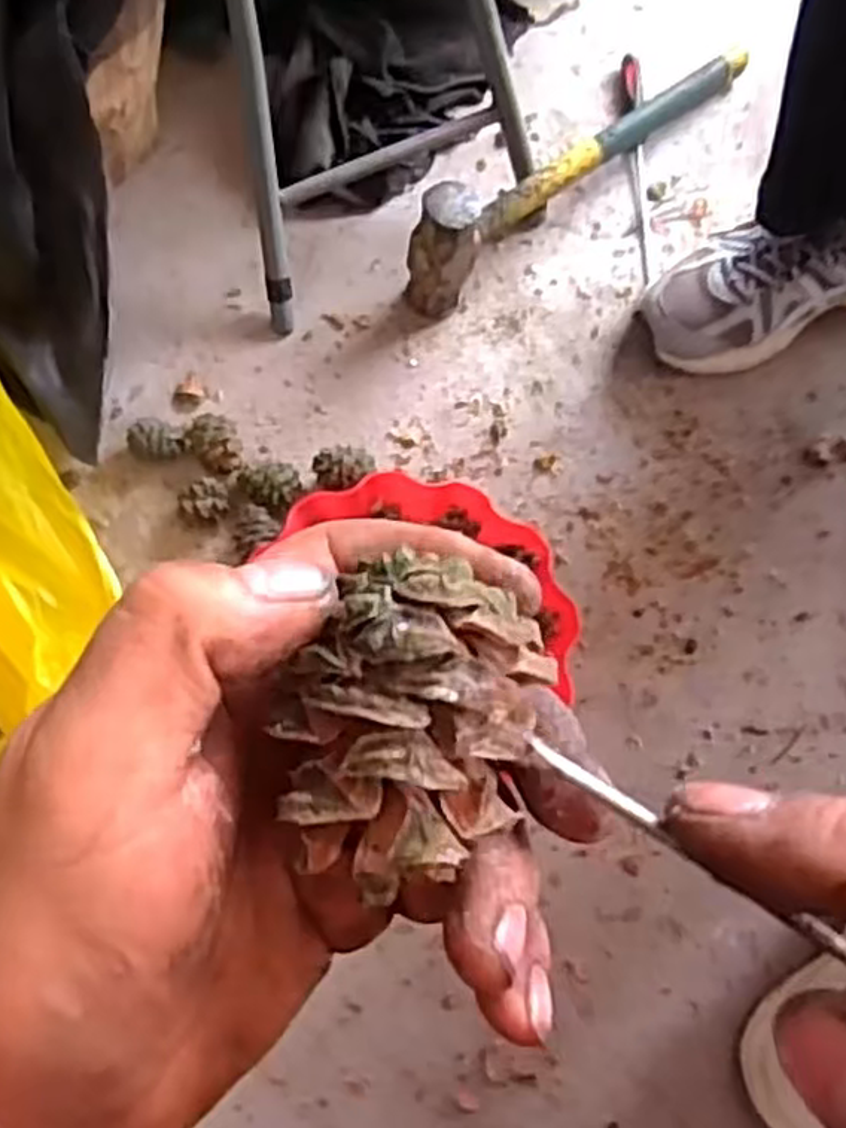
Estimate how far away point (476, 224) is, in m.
0.774
